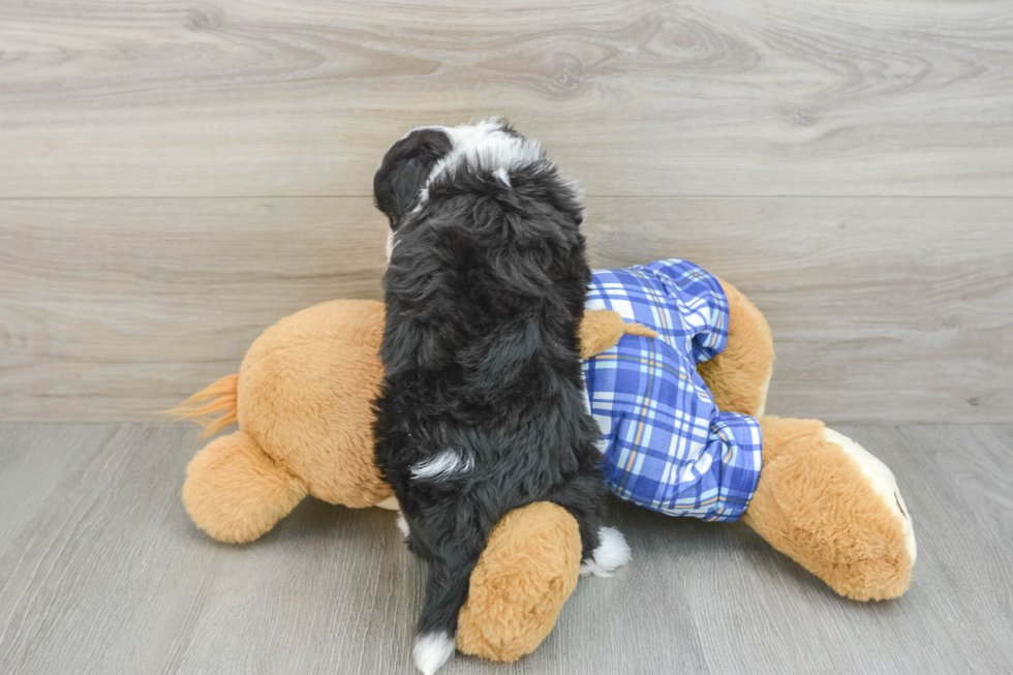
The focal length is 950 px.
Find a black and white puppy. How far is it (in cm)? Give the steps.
Position in the image: (482, 356)
Endpoints: (449, 657), (478, 124)
Size in the image = sqrt((478 - 449)^2 + (657 - 124)^2) = 534 px
Real size: about 28.2 cm
Distance = focal length * real size / size in the image = 950 * 28.2 / 534 = 50.2 cm
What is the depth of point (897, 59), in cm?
63.5
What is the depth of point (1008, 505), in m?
0.631
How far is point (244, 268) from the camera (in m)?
0.685
